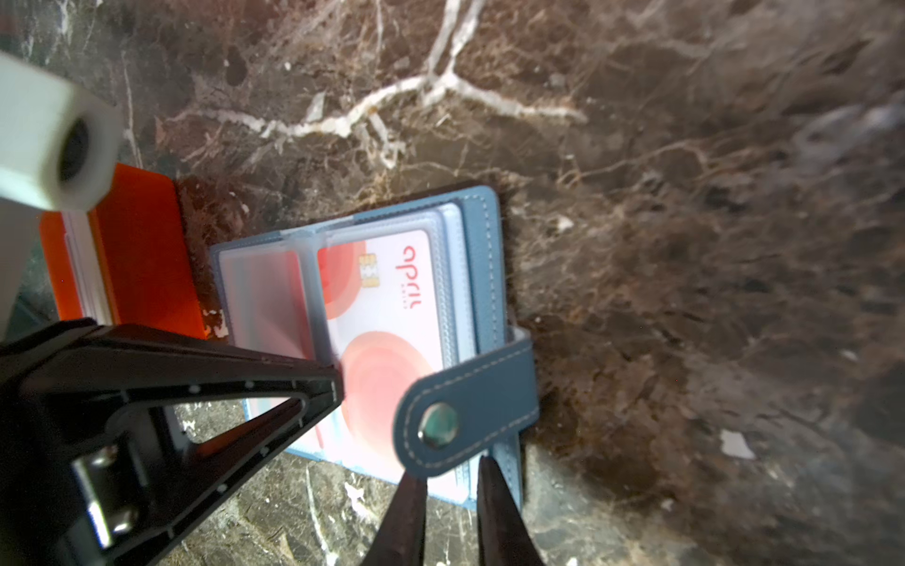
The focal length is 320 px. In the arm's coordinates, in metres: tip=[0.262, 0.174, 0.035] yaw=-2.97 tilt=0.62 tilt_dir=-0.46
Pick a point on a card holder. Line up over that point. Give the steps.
Card holder: at (482, 294)
Spot straight below the gripper: (478, 436)
Error right in the picture ~ 0.005 m
Error up in the picture ~ 0.049 m
Picture right, in the arm's axes = (cos(yaw), sin(yaw)) = (cos(-2.97), sin(-2.97)) = (-0.985, -0.171)
Picture up, in the arm's axes = (-sin(yaw), cos(yaw)) = (0.171, -0.985)
Move = error right * picture right + error up * picture up = 0.005 * (-0.985, -0.171) + 0.049 * (0.171, -0.985) = (0.003, -0.049) m
Goal = tip + move = (0.262, 0.174) + (0.003, -0.049) = (0.265, 0.125) m
Length of the move = sqrt(0.003**2 + (-0.049)**2) = 0.049 m
Lined up before the move (within 0.02 m)? 0.049 >= 0.02, so no
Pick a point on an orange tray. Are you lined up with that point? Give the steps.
Orange tray: at (142, 255)
Spot straight below the gripper: (478, 436)
Error right in the picture ~ -0.183 m
Error up in the picture ~ 0.061 m
Picture right, in the arm's axes = (cos(yaw), sin(yaw)) = (cos(-2.97), sin(-2.97)) = (-0.985, -0.171)
Picture up, in the arm's axes = (-sin(yaw), cos(yaw)) = (0.171, -0.985)
Move = error right * picture right + error up * picture up = -0.183 * (-0.985, -0.171) + 0.061 * (0.171, -0.985) = (0.191, -0.029) m
Goal = tip + move = (0.262, 0.174) + (0.191, -0.029) = (0.453, 0.145) m
Length of the move = sqrt(0.191**2 + (-0.029)**2) = 0.193 m
Lined up (within 0.02 m)? 0.193 >= 0.02, so no
